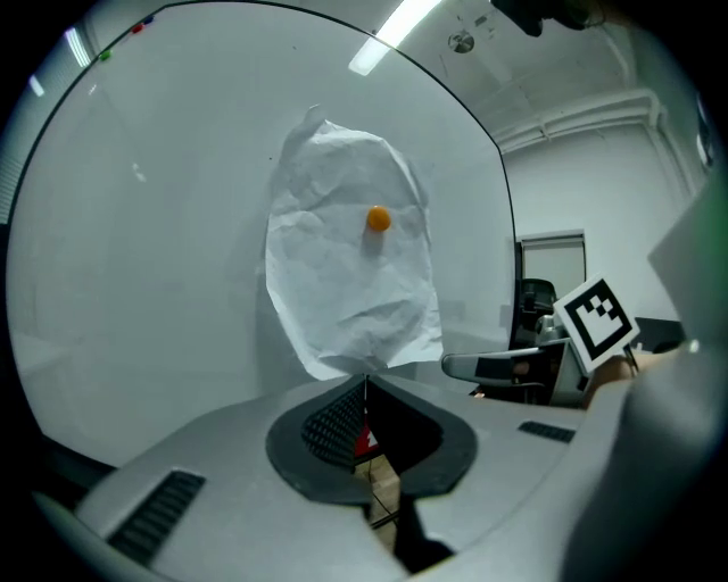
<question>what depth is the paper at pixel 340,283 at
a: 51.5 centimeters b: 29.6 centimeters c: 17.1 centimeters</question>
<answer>c</answer>
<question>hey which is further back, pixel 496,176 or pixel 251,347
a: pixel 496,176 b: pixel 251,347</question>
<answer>a</answer>
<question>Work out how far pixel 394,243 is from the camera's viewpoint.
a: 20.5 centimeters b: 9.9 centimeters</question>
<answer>a</answer>
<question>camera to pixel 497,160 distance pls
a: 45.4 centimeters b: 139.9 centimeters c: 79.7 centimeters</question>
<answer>a</answer>
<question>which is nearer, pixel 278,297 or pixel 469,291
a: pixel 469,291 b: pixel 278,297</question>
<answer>b</answer>
